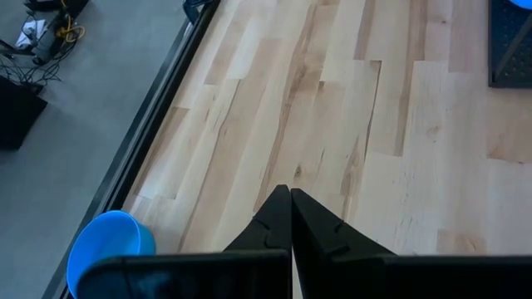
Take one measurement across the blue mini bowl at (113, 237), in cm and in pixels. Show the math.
True size ≈ 12.2 cm
Edges: (66, 268), (142, 225)
Size in the image = sqrt((142 - 66)^2 + (268 - 225)^2) = 87 px
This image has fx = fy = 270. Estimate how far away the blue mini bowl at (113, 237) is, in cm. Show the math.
Distance = focal length * true size / size in the image = 270 * 12.2 / 87 = 37.9 cm
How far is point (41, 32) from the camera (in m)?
2.50
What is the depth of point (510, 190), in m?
0.29
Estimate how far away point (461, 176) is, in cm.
30.9
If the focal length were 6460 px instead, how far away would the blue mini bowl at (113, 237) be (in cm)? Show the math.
Distance = focal length * true size / size in the image = 6460 * 12.2 / 87 = 905.9 cm
